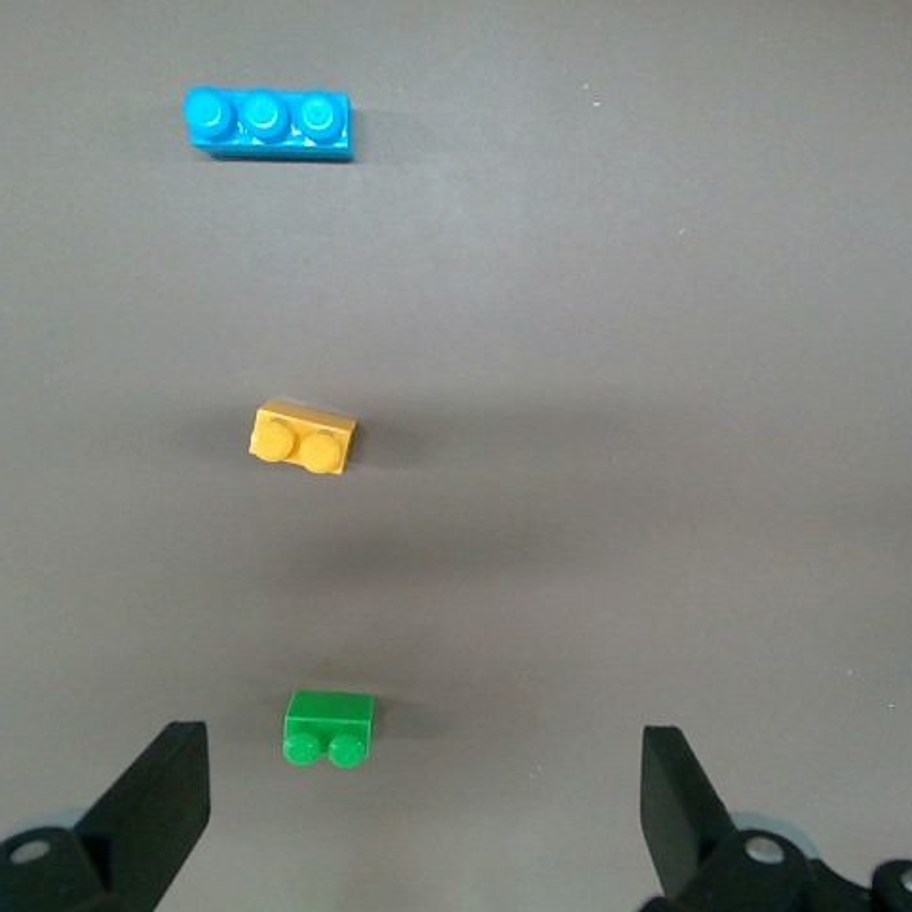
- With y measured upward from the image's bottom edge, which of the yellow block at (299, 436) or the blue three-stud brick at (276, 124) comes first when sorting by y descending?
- the blue three-stud brick
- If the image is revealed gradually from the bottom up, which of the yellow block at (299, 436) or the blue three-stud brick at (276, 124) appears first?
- the yellow block
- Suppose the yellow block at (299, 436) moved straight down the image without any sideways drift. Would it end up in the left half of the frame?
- yes
